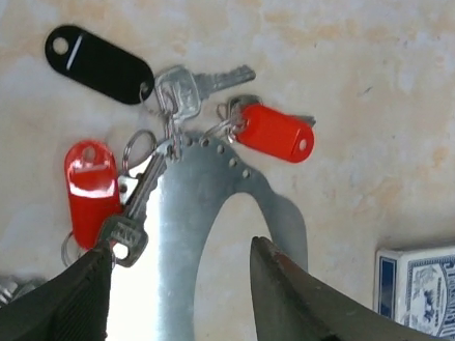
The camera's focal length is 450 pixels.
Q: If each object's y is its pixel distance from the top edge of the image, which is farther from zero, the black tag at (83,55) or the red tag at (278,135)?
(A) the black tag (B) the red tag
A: B
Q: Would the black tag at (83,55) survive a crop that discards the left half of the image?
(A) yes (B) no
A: B
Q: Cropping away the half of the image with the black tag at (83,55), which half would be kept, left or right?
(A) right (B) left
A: A
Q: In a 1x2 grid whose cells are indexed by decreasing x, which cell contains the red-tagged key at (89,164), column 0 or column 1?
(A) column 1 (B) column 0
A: A
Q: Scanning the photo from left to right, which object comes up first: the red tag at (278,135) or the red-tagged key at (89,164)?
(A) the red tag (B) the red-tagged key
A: B
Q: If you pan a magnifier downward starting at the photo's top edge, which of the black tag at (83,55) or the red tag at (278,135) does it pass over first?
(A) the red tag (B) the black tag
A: B
